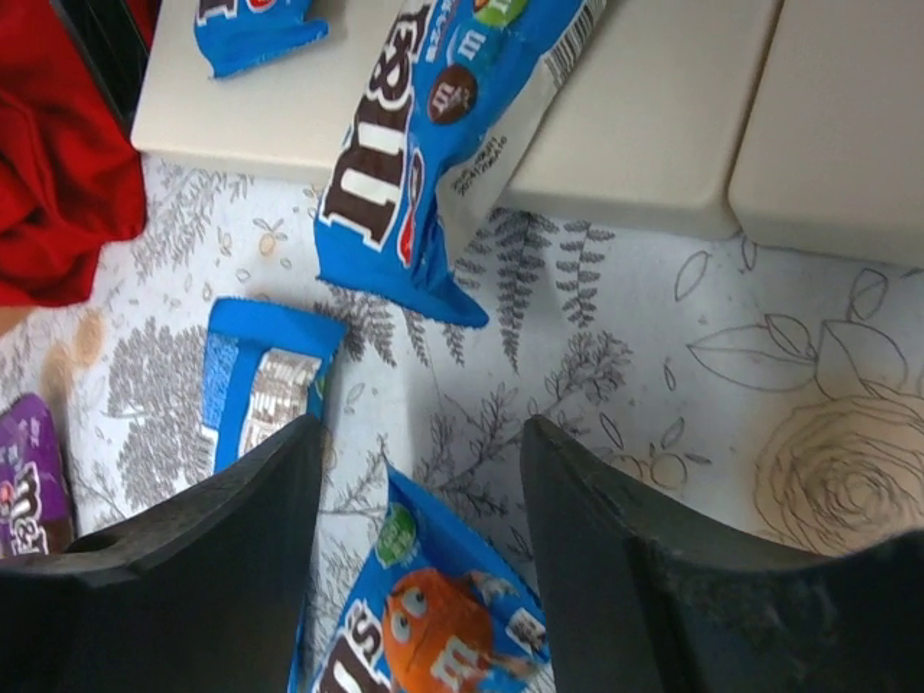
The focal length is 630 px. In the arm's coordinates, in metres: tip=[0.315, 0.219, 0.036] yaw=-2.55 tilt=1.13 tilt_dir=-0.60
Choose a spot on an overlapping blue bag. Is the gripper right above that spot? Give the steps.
Overlapping blue bag: pixel (471, 71)
Going straight down, the gripper lands at: (492, 429)
Offset right in the image: about 0.033 m, after correcting for the viewing angle (in raw pixels, the point is left of the landing spot)
Offset up in the image: about 0.067 m
Image right, in the arm's axes = (cos(yaw), sin(yaw)) = (cos(-2.55), sin(-2.55)) = (-0.830, -0.558)
Image up, in the arm's axes = (-sin(yaw), cos(yaw)) = (0.558, -0.830)
Move = offset right * image right + offset up * image up = 0.033 * (-0.830, -0.558) + 0.067 * (0.558, -0.830) = (0.010, -0.074) m
Goal = tip + move = (0.315, 0.219) + (0.010, -0.074) = (0.325, 0.145) m
Length of the move = sqrt(0.010^2 + (-0.074)^2) = 0.075 m
Lined up (within 0.02 m)? 0.075 >= 0.02, so no
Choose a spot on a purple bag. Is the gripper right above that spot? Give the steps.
Purple bag: pixel (20, 436)
Going straight down, the gripper lands at: (492, 429)
Offset right in the image: about -0.276 m
Offset up in the image: about -0.004 m
Image right, in the arm's axes = (cos(yaw), sin(yaw)) = (cos(-2.55), sin(-2.55)) = (-0.830, -0.558)
Image up, in the arm's axes = (-sin(yaw), cos(yaw)) = (0.558, -0.830)
Move = offset right * image right + offset up * image up = -0.276 * (-0.830, -0.558) + (-0.004) * (0.558, -0.830) = (0.227, 0.157) m
Goal = tip + move = (0.315, 0.219) + (0.227, 0.157) = (0.542, 0.376) m
Length of the move = sqrt(0.227^2 + 0.157^2) = 0.276 m
Lined up (within 0.02 m)? 0.276 >= 0.02, so no
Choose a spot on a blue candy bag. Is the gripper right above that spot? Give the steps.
Blue candy bag: pixel (246, 29)
Going straight down, the gripper lands at: (492, 429)
Offset right in the image: about -0.055 m
Offset up in the image: about 0.120 m
Image right, in the arm's axes = (cos(yaw), sin(yaw)) = (cos(-2.55), sin(-2.55)) = (-0.830, -0.558)
Image up, in the arm's axes = (-sin(yaw), cos(yaw)) = (0.558, -0.830)
Move = offset right * image right + offset up * image up = -0.055 * (-0.830, -0.558) + 0.120 * (0.558, -0.830) = (0.113, -0.069) m
Goal = tip + move = (0.315, 0.219) + (0.113, -0.069) = (0.428, 0.150) m
Length of the move = sqrt(0.113^2 + (-0.069)^2) = 0.132 m
Lined up (within 0.02 m)? 0.132 >= 0.02, so no
